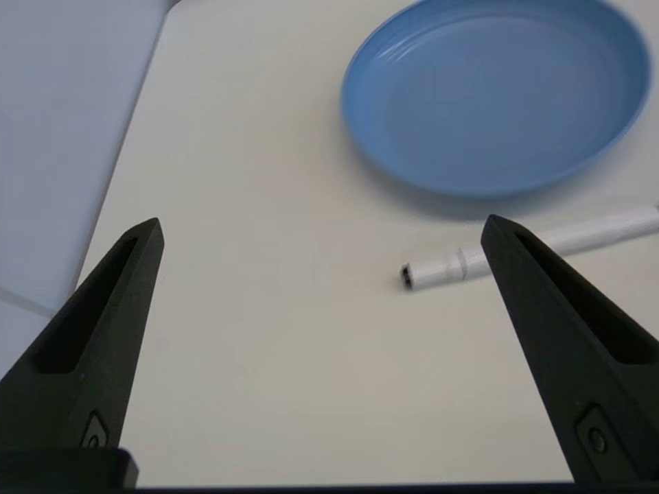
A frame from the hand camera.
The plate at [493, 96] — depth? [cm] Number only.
34.5
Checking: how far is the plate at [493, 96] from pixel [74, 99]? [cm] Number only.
35.9
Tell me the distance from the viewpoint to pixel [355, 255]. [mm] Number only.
318
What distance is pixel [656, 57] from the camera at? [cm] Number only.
33.5
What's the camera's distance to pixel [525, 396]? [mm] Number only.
251
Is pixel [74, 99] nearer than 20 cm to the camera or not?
no
